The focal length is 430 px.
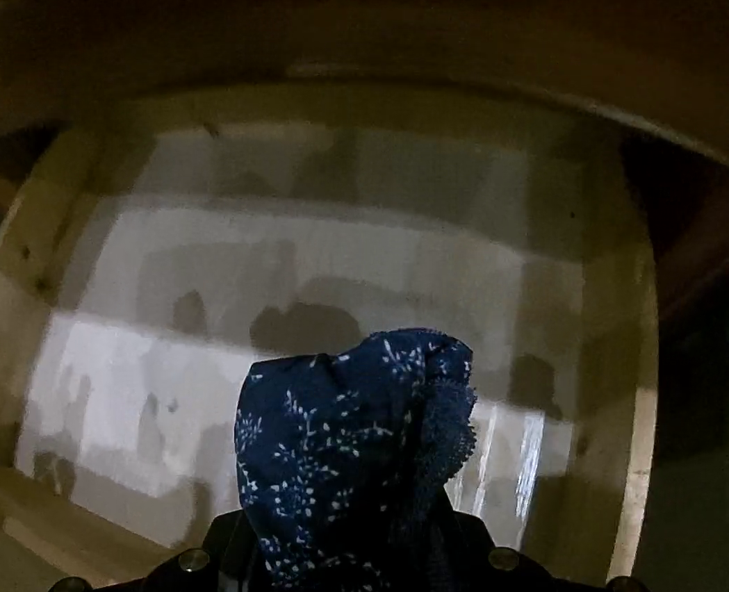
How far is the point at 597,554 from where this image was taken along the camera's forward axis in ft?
0.395

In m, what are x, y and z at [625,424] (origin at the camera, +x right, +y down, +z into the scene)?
(0.100, 0.044, 0.136)

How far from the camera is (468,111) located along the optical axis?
24.3cm

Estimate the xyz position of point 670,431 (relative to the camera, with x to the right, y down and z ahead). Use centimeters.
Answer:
(19.8, 7.6, 21.3)

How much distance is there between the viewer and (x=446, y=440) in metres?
0.088

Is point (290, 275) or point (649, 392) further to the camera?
point (290, 275)

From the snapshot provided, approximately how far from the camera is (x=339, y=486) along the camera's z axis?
74mm

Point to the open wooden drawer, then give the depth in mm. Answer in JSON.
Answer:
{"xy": [641, 454], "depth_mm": 123}

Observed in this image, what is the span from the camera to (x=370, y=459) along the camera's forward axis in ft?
0.250

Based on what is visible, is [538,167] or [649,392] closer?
[649,392]

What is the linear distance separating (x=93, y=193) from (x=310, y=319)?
215mm

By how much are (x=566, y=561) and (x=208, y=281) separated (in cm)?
24.0

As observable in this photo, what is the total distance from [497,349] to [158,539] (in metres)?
0.210

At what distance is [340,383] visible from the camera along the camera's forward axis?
84mm

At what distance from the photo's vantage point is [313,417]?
0.078 metres

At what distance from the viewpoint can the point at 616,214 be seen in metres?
0.191

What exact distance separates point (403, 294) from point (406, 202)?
0.196ft
